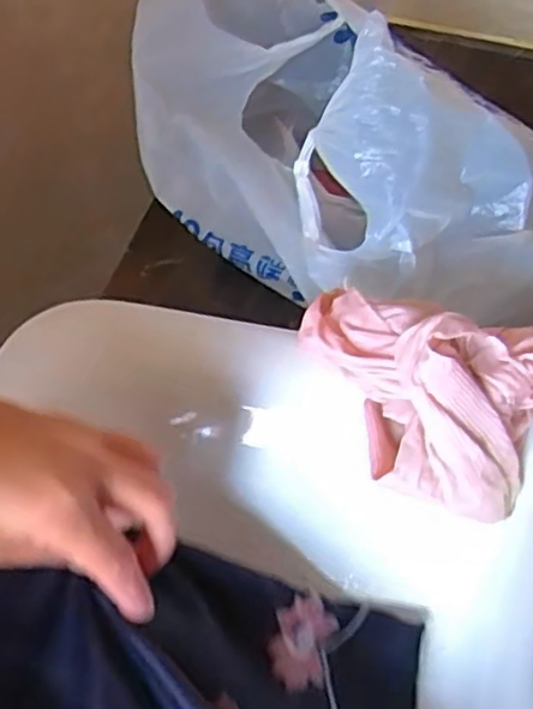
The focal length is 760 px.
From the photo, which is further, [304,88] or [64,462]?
[304,88]

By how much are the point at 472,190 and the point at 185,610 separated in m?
0.29

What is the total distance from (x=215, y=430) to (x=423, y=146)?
8.01 inches

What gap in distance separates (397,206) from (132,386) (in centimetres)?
19.1

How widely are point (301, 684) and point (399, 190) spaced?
0.27 metres

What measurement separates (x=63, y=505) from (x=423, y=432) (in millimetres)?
169

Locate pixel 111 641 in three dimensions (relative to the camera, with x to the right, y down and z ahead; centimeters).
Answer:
(-6.7, 12.5, 34.7)

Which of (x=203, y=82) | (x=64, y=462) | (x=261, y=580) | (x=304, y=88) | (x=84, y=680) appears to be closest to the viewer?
(x=64, y=462)

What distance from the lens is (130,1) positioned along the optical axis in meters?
0.65

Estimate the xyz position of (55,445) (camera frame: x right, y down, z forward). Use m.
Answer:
(-0.082, 0.035, 0.308)

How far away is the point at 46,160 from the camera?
0.72m

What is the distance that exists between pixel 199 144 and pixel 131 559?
31.9 centimetres

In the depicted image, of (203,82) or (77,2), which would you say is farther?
(77,2)

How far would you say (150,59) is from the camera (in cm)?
55.3

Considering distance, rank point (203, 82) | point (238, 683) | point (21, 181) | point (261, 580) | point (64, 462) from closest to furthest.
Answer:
point (64, 462)
point (238, 683)
point (261, 580)
point (203, 82)
point (21, 181)

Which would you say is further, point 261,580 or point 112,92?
point 112,92

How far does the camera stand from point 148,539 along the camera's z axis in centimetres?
34.6

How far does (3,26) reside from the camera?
65.4cm

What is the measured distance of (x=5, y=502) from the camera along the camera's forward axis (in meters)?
0.30

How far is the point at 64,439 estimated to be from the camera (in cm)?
31.3

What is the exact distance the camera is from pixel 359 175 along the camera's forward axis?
1.378 ft

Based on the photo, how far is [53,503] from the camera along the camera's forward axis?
0.30 metres

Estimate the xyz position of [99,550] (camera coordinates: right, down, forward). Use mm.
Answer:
(-66, 77, 314)
